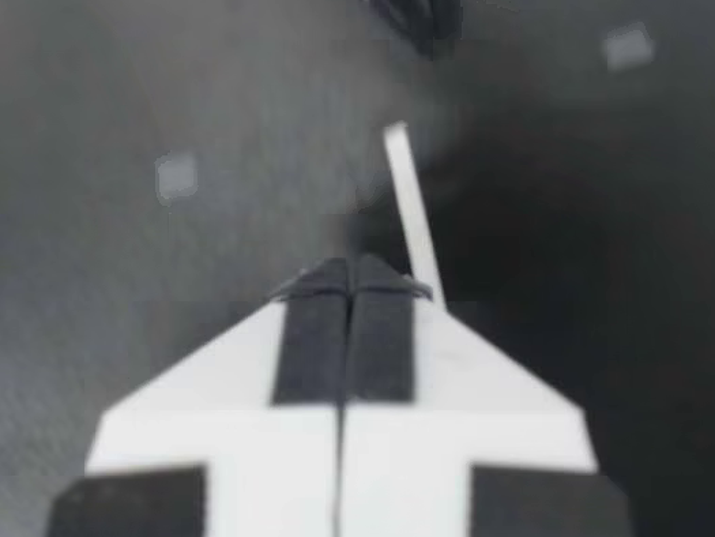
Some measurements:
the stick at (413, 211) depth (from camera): 37 centimetres
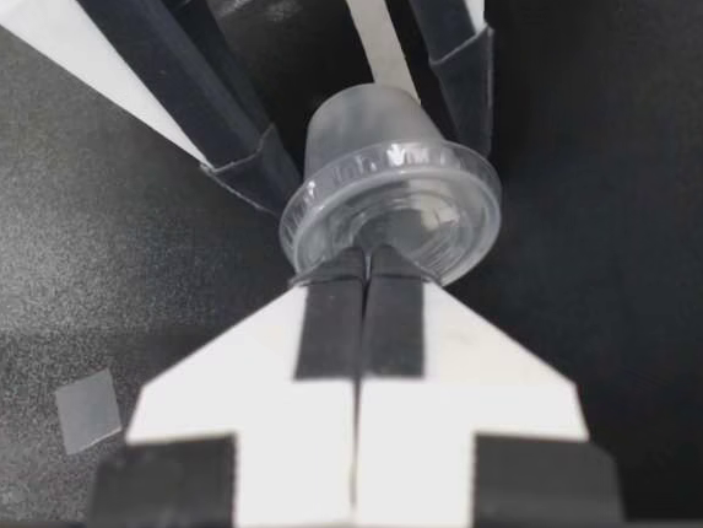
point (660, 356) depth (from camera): 17 centimetres
